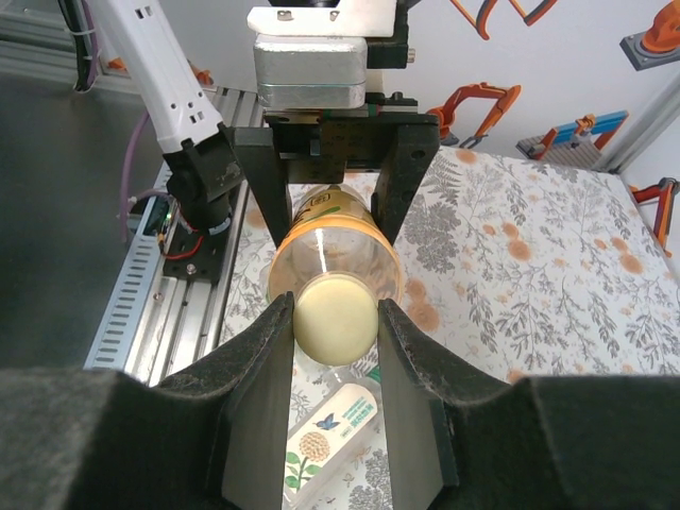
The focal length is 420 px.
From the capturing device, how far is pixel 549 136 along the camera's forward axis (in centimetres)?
84.9

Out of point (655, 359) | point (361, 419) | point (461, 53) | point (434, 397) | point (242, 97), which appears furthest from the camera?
point (242, 97)

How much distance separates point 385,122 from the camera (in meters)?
0.209

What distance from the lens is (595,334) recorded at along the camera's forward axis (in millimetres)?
593

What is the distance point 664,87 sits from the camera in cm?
75.5

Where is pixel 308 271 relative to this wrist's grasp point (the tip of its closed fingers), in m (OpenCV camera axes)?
(-0.012, -0.012, 0.025)

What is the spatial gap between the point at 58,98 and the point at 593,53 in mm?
897

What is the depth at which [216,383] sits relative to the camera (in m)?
0.075

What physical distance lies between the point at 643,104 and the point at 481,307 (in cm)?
55.7

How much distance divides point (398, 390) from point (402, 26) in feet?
0.433

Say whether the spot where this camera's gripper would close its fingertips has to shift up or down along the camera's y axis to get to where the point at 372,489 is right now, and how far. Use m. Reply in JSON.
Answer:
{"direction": "down", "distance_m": 0.223}

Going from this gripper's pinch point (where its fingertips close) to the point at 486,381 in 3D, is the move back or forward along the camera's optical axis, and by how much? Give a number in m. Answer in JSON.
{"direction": "back", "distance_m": 0.073}

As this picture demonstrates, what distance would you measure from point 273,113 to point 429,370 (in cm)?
17.2

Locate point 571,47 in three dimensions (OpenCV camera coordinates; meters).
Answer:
(0.386, -0.348, 0.698)

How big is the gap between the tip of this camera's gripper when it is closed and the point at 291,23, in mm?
107

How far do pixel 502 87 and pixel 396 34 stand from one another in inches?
27.53

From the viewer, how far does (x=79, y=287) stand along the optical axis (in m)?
0.496

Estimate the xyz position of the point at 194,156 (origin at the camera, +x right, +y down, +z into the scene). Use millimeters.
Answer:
(-160, -105, 454)

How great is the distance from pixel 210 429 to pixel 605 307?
71.0cm

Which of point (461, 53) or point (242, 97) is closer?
point (461, 53)

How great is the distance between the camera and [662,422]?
1.28 inches

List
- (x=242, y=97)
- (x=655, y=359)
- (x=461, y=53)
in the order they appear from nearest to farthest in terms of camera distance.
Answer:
(x=655, y=359) < (x=461, y=53) < (x=242, y=97)

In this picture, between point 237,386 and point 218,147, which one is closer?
point 237,386

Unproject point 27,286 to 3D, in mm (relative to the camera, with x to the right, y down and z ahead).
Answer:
(-369, 39, 485)

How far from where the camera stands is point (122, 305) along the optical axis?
1.617ft

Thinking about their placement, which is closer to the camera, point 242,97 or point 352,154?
point 352,154

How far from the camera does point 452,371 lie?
8.3 cm
